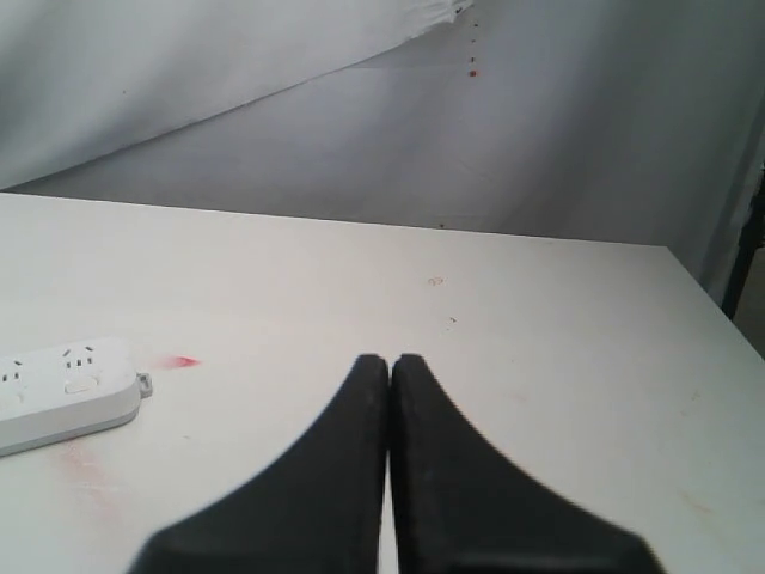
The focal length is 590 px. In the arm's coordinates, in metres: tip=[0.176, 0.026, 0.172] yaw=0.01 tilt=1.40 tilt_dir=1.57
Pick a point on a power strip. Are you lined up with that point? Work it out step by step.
Power strip: pixel (67, 391)
Going straight down, the gripper lands: below the picture
Gap right in the picture ≈ -0.178 m
Gap up in the picture ≈ 0.186 m
Picture right, in the arm's axes = (cos(yaw), sin(yaw)) = (cos(0.01), sin(0.01)) = (1.000, 0.010)
Picture up, in the arm's axes = (-sin(yaw), cos(yaw)) = (-0.010, 1.000)
Move = gap right × picture right + gap up × picture up = -0.178 × (1.000, 0.010) + 0.186 × (-0.010, 1.000) = (-0.180, 0.184) m
Target = tip + move = (0.176, 0.026) + (-0.180, 0.184) = (-0.004, 0.210) m
Length of the move = √((-0.180)² + 0.184²) = 0.257 m
Lined up (within 0.02 m)? 0.257 ≥ 0.02, so no
